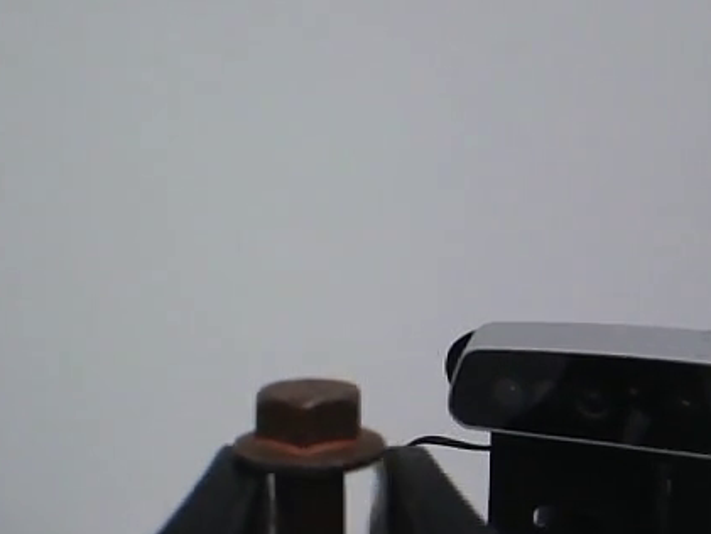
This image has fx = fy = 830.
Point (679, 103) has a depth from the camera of 54 centimetres.
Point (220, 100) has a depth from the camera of 57 centimetres.
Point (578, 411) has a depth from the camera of 20 centimetres.
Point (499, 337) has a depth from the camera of 22 centimetres.
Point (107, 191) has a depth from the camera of 59 centimetres.
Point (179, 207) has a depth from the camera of 58 centimetres.
